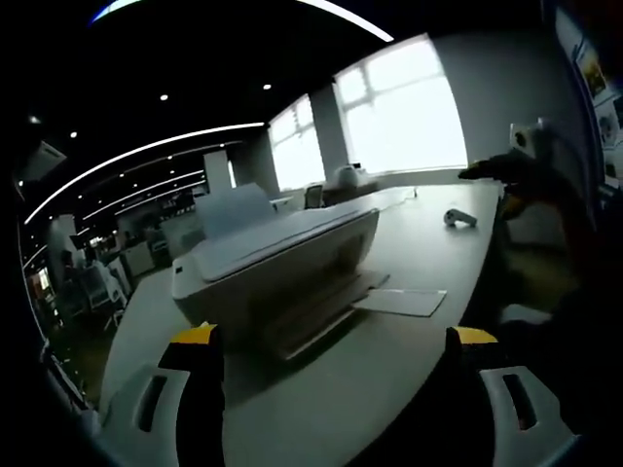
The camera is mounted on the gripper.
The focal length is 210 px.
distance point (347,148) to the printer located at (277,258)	2.95 m.
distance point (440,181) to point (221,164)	5.11 m.
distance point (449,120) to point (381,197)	1.38 m.
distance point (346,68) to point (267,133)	2.67 m.
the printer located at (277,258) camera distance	0.28 m.
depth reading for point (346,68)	2.32 m.
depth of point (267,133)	4.36 m.
